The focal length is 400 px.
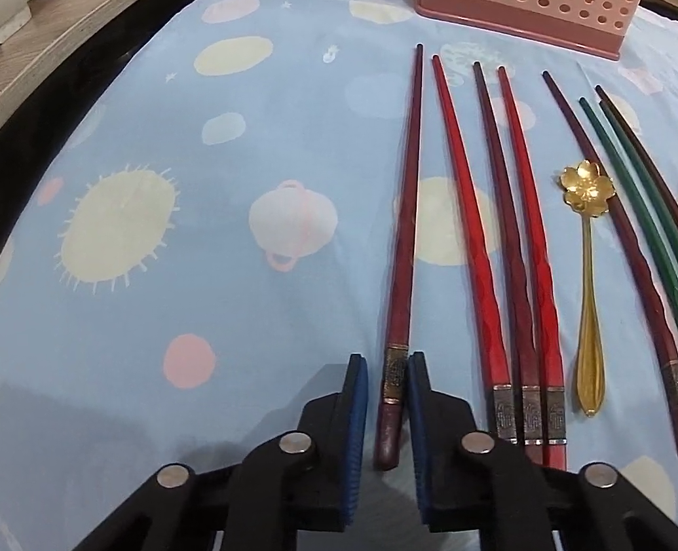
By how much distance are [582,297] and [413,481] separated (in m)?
0.095

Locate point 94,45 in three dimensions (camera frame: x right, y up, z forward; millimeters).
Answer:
(-212, 186, 251)

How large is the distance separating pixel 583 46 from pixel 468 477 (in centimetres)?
33.5

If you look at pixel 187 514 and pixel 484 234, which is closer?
pixel 187 514

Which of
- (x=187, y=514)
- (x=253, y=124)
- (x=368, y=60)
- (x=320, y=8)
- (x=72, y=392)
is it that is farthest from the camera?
(x=320, y=8)

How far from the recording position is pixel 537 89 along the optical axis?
0.684 ft

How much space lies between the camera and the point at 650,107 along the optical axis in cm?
20.7

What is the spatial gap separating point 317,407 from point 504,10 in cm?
30.2

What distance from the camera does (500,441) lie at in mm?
76

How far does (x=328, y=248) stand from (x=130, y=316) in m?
0.081

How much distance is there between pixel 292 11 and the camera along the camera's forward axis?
10.13 inches

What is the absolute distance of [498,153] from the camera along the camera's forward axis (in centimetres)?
17.4

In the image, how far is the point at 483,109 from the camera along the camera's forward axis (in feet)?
0.635

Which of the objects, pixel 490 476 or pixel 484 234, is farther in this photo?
pixel 484 234

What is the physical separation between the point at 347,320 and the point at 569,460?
9.0 cm

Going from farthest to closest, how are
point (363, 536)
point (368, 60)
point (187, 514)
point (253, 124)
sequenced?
point (368, 60) → point (253, 124) → point (363, 536) → point (187, 514)

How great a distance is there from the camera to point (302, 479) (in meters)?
0.074

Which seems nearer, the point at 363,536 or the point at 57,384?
the point at 363,536

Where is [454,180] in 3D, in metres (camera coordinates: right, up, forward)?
(0.050, 0.042, 0.168)

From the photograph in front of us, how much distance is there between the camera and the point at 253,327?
0.445 feet

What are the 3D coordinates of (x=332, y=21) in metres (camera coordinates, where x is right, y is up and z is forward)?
(-0.009, 0.180, 0.246)

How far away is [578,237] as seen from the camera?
0.498 feet

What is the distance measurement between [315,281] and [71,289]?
0.353 feet
